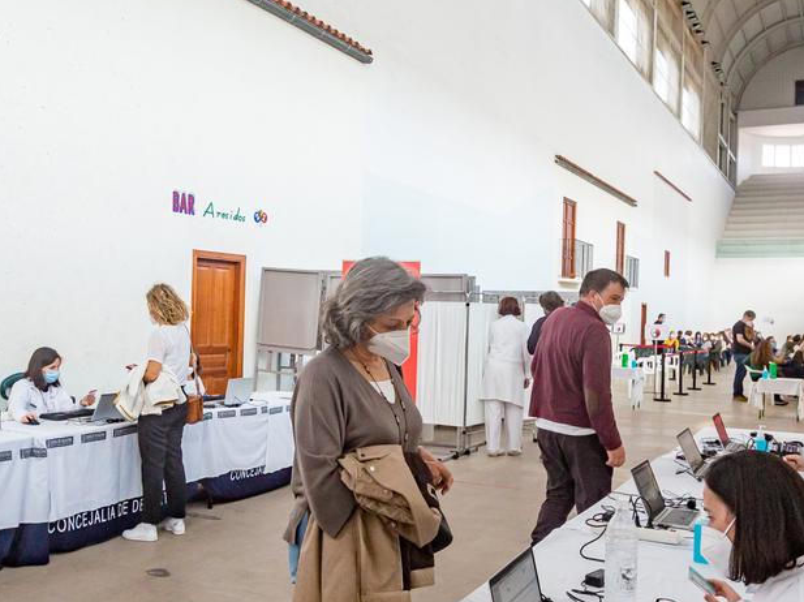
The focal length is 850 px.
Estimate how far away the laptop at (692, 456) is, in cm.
407.0
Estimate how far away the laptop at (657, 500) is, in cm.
316.6
